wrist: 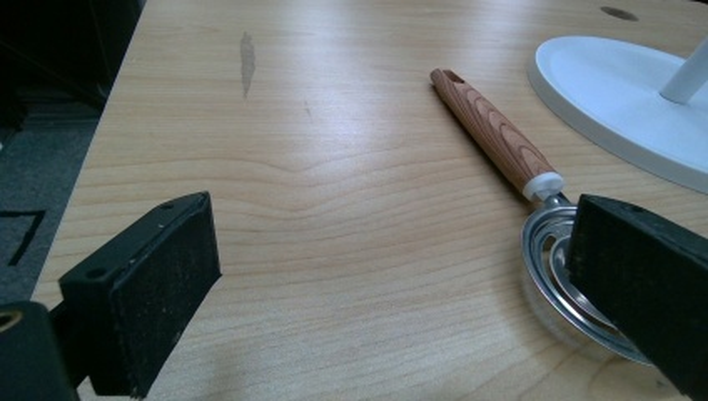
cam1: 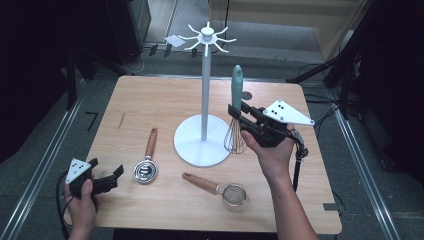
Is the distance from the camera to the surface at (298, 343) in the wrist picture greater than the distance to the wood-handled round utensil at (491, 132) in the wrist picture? No.
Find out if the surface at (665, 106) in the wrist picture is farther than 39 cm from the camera No.
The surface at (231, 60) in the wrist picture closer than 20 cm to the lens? No.
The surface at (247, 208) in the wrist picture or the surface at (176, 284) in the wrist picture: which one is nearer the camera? The surface at (176, 284) in the wrist picture.
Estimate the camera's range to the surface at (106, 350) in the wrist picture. Roughly 5.7 cm.
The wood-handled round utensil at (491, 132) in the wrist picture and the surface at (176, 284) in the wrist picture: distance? Roughly 16.9 cm.
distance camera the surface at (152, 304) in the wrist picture Roughly 6.5 cm.
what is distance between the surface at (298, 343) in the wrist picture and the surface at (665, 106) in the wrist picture Roughly 30.5 cm.
